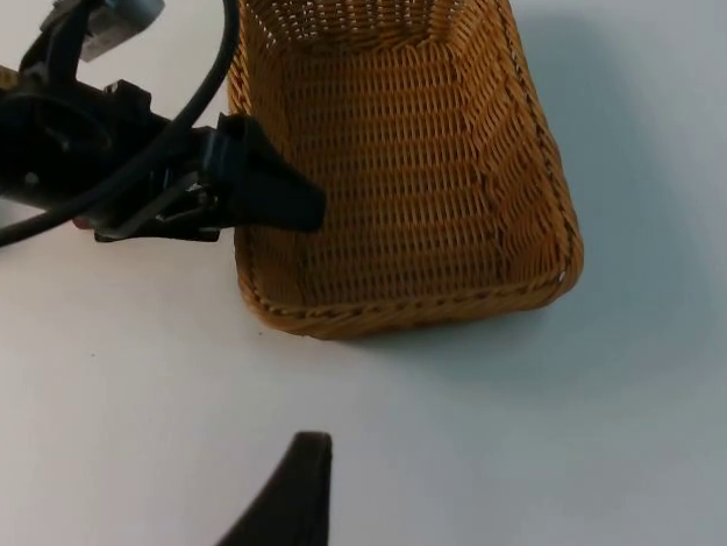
(1) Depth to the basket at [396, 169], please. Reply in plain English.
Solution: 51.7 centimetres, roughly.
(2) what's the real distance the basket at [396, 169] to the point at [472, 320]
Reply in plain English.
Solution: That's roughly 13.0 centimetres.
(3) Find the distance between the point at [561, 105] and the point at [273, 259]. Reply in plain English.
Solution: Straight line: 26.2 centimetres.
(4) How far away from the viewer does the point at [273, 259] sit? Reply in plain English.
Solution: 43.8 centimetres.
(5) Depth of the point at [561, 105] from the viewer? Reply in plain English.
Solution: That's 54.8 centimetres.
